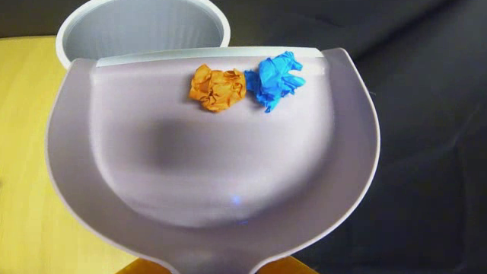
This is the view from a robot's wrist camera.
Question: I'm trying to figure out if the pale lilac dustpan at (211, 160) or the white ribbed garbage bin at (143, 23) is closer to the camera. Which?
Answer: pale lilac dustpan

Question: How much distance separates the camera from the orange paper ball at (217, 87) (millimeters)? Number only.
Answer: 166

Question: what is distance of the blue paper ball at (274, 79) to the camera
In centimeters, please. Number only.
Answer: 16.6

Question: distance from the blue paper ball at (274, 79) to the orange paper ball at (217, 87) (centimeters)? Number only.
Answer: 4.1

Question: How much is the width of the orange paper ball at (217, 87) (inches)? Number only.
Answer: 1.6

